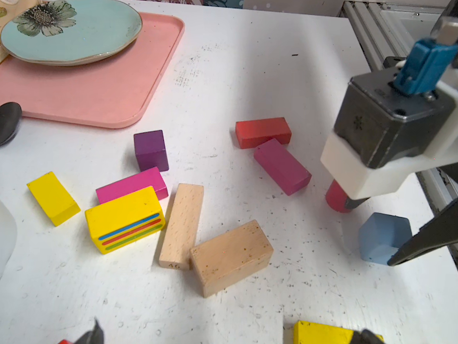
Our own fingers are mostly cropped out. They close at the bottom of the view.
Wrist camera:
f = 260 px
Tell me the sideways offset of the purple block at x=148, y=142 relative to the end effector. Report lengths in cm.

Just about 7.8 cm to the left.

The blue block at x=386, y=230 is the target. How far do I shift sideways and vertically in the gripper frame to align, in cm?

It's 12.9 cm to the right and 3.5 cm down in the gripper's frame.

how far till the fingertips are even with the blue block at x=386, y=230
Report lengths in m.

0.114 m more.

